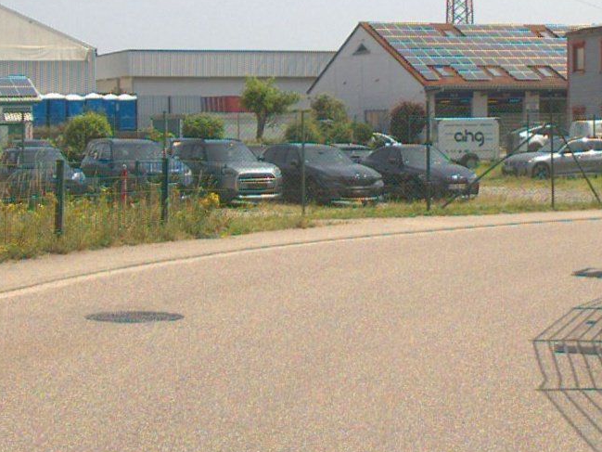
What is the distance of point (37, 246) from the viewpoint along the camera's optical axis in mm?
17965

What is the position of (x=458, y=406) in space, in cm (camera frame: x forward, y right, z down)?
(880, 92, 100)

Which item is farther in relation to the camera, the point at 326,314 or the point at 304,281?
the point at 304,281

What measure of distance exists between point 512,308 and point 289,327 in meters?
2.67

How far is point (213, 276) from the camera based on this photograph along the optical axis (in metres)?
16.5

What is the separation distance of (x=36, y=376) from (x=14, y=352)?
1.08 metres

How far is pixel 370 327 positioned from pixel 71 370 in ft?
10.9

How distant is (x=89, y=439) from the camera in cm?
775

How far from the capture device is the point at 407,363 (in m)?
10.6

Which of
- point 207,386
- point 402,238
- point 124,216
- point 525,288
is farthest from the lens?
point 402,238

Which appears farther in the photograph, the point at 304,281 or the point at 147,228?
the point at 147,228

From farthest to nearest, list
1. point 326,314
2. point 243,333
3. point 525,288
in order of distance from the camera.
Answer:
point 525,288, point 326,314, point 243,333

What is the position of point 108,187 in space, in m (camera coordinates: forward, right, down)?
(21.88, -2.80, -0.53)

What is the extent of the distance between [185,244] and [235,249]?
2.56 ft

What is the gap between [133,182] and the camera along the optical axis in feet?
72.2

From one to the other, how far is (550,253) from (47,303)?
858 centimetres

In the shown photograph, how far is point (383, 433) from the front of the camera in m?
7.93

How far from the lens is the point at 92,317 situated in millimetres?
13072

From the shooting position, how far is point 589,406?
29.7 feet

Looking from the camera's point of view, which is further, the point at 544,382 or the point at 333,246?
the point at 333,246

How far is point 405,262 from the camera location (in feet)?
61.4

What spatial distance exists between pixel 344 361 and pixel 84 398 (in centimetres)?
231

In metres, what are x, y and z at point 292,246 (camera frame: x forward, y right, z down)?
(20.55, -0.12, 0.27)
